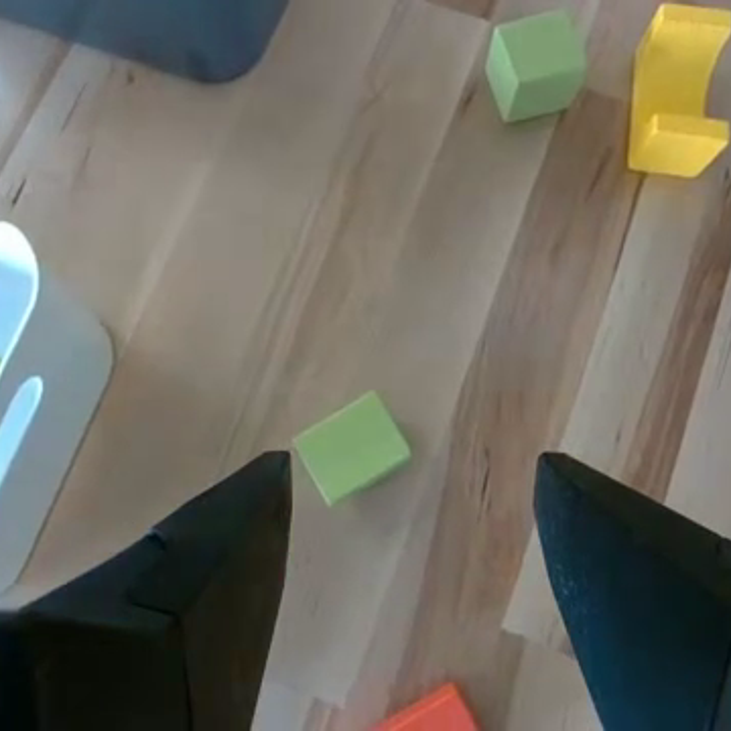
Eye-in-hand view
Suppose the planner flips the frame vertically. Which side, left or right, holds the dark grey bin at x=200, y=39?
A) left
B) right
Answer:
A)
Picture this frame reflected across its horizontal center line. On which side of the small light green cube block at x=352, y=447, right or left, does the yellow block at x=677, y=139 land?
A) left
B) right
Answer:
B)
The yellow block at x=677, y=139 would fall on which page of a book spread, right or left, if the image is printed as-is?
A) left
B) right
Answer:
B)
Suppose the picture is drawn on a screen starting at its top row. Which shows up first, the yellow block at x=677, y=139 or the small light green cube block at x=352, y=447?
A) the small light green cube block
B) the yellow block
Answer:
B)
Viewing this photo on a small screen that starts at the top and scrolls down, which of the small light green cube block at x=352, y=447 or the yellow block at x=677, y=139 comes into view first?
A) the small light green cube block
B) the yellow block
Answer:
B)
